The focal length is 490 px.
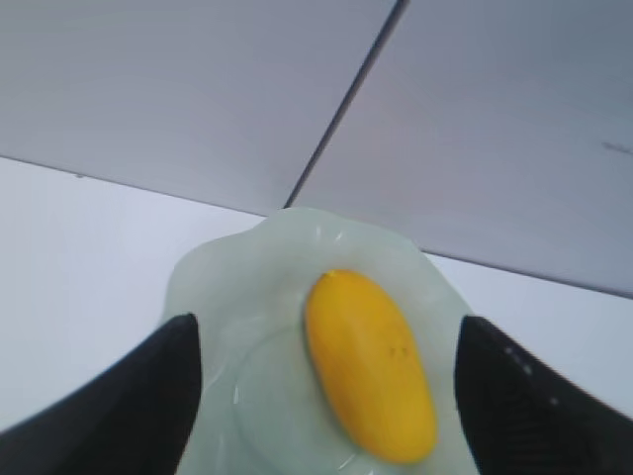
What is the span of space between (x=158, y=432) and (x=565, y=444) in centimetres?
7.0

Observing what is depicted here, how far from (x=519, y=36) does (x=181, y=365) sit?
0.547ft

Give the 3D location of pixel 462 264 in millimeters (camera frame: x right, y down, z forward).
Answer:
(115, 35, 384)

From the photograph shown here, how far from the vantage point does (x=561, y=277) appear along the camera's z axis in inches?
16.13

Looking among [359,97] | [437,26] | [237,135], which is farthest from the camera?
[237,135]

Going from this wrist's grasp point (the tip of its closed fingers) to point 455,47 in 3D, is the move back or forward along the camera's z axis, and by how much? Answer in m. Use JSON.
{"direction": "forward", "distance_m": 0.073}

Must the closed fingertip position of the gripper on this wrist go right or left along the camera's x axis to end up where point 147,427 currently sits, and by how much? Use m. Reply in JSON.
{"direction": "left", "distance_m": 0.033}

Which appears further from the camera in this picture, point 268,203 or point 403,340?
point 268,203

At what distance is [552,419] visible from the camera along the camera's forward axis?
0.07 meters

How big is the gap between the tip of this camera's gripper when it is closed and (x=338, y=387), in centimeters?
17.6

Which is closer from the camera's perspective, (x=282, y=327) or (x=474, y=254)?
(x=282, y=327)

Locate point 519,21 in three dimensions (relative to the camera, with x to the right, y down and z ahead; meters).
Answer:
(0.074, -0.073, 0.179)

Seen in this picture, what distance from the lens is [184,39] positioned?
0.20 meters

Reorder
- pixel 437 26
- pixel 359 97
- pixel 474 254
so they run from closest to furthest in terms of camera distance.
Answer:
pixel 437 26, pixel 359 97, pixel 474 254

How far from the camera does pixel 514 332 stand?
373 mm

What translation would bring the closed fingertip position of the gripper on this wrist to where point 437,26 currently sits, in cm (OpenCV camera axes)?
(4.3, -10.8, 6.4)

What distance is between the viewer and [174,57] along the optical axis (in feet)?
0.69

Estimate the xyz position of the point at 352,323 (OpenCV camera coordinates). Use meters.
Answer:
(0.021, 0.060, 0.285)

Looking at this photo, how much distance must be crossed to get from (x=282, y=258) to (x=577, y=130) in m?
0.17

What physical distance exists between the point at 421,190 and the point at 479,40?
0.403ft

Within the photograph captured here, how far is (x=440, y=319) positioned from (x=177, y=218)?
188 millimetres

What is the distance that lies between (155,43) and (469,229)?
24.0 centimetres

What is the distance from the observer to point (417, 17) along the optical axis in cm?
18.0

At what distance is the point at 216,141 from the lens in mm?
271

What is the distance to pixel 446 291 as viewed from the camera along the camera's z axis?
0.31 metres

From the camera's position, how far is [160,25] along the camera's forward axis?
194mm

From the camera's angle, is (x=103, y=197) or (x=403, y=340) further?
(x=103, y=197)
